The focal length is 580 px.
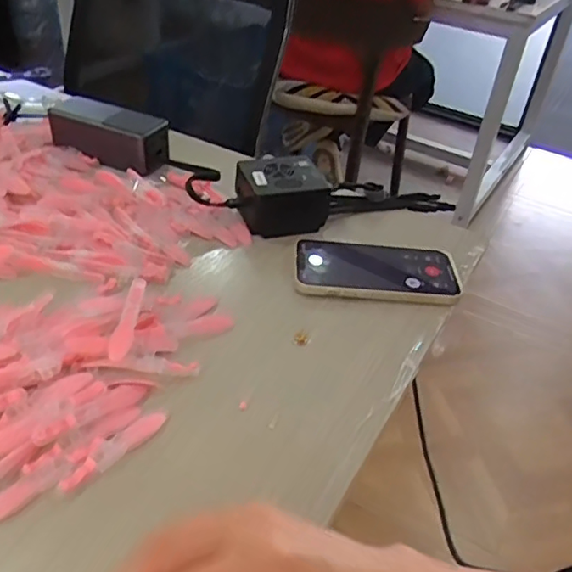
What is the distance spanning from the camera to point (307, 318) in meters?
0.47

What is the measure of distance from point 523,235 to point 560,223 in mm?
200

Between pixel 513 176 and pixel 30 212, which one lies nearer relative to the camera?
pixel 30 212

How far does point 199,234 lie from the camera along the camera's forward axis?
54.8 centimetres

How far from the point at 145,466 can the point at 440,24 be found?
5.442 ft

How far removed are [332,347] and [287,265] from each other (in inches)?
3.61

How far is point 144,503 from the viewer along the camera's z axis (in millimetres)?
343

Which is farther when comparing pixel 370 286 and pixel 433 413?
pixel 433 413

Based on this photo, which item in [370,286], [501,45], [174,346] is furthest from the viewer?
[501,45]

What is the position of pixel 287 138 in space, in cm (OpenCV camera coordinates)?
(0.4, -48.4, 191.9)

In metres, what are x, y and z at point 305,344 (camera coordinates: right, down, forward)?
(0.015, 0.045, 0.450)

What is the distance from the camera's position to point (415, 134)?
2.41 m

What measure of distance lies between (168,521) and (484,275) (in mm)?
1650

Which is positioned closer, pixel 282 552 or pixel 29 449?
pixel 282 552

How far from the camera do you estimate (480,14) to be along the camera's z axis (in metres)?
1.58

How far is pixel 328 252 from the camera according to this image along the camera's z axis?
0.52m

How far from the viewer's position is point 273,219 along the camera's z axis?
0.55 m

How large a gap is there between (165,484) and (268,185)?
28.5 centimetres

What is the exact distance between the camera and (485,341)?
1516 millimetres

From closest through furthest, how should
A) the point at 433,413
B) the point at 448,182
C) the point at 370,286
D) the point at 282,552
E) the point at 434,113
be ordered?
the point at 282,552
the point at 370,286
the point at 433,413
the point at 448,182
the point at 434,113

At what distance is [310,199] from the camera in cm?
54.3

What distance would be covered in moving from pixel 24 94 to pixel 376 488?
0.93 metres

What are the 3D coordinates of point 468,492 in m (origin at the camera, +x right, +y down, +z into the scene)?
(0.379, 0.428, 1.210)
